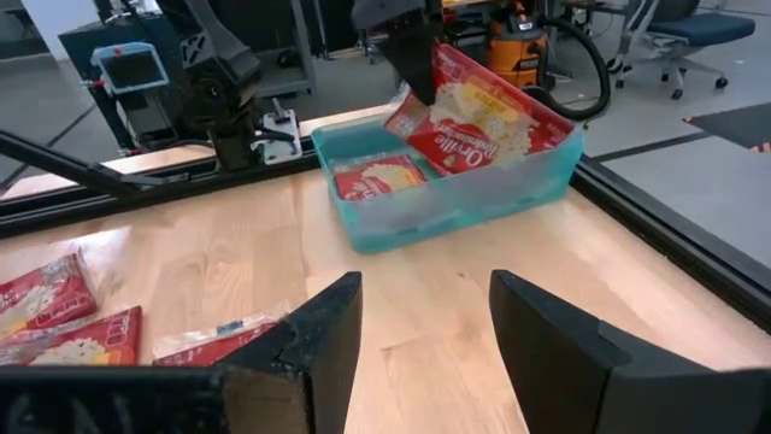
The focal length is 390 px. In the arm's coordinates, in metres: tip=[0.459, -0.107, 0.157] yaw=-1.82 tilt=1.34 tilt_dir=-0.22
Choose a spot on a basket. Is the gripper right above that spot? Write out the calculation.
Basket: at (448, 192)
Spot straight below the gripper: below the picture
Offset right in the picture ≈ 0.033 m
Offset up in the picture ≈ 0.230 m
Picture right, in the arm's axes = (cos(yaw), sin(yaw)) = (cos(-1.82), sin(-1.82)) = (-0.247, -0.969)
Picture up, in the arm's axes = (-sin(yaw), cos(yaw)) = (0.969, -0.247)
Move = offset right × picture right + offset up × picture up = 0.033 × (-0.247, -0.969) + 0.230 × (0.969, -0.247) = (0.215, -0.089) m
Target = tip + move = (0.459, -0.107) + (0.215, -0.089) = (0.674, -0.196) m
Distance to move = √(0.215² + (-0.089)²) = 0.233 m
Lined up (within 0.02 m)? 0.233 ≥ 0.02, so no
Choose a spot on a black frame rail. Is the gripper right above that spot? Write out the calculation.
Black frame rail: at (675, 229)
Spot straight below the gripper: below the picture
Offset right in the picture ≈ 0.219 m
Offset up in the picture ≈ 0.187 m
Picture right, in the arm's axes = (cos(yaw), sin(yaw)) = (cos(-1.82), sin(-1.82)) = (-0.247, -0.969)
Picture up, in the arm's axes = (-sin(yaw), cos(yaw)) = (0.969, -0.247)
Move = offset right × picture right + offset up × picture up = 0.219 × (-0.247, -0.969) + 0.187 × (0.969, -0.247) = (0.127, -0.258) m
Target = tip + move = (0.459, -0.107) + (0.127, -0.258) = (0.586, -0.365) m
Distance to move = √(0.127² + (-0.258)²) = 0.288 m
Lined up (within 0.02 m)? 0.288 ≥ 0.02, so no
